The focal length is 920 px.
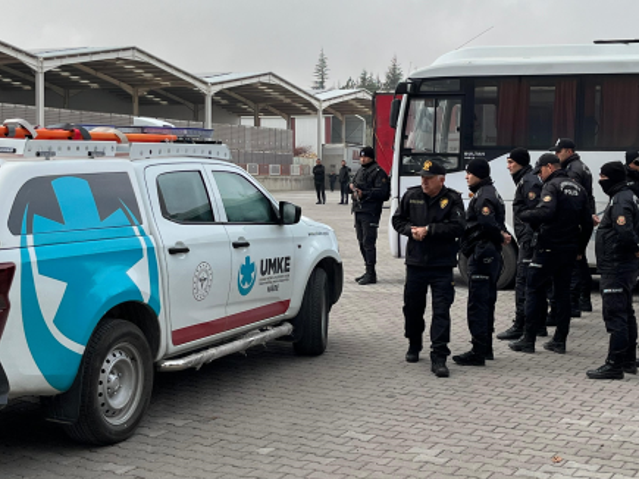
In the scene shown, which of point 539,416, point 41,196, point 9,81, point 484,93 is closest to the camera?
point 41,196

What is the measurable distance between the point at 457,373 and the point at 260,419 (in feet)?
7.27

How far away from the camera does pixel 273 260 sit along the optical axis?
25.2 ft

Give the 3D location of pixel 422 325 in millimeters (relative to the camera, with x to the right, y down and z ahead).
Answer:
(929, 776, 8252)

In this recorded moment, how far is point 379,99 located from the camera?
2194cm

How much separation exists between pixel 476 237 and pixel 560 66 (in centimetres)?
550

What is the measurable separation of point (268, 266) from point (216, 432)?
183cm

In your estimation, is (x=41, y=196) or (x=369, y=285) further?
(x=369, y=285)

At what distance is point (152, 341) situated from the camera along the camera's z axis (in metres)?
6.20

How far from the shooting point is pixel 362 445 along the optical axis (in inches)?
229

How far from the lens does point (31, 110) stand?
3645 centimetres

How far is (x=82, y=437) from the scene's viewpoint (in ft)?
18.3

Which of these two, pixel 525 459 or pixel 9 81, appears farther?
pixel 9 81

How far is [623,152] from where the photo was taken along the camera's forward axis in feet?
41.7

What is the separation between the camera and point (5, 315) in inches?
194

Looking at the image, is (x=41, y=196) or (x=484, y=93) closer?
(x=41, y=196)

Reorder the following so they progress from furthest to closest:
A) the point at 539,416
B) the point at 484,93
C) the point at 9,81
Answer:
the point at 9,81, the point at 484,93, the point at 539,416

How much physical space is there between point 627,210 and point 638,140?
17.0 ft

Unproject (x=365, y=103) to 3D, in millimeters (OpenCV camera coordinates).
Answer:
(3093, -9220, 62072)

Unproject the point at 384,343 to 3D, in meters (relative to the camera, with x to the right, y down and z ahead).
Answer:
(0.66, 1.05, 9.28)

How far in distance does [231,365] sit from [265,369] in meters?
0.34

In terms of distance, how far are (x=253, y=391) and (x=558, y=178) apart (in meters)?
3.53

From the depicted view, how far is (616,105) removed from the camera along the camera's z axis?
41.8ft
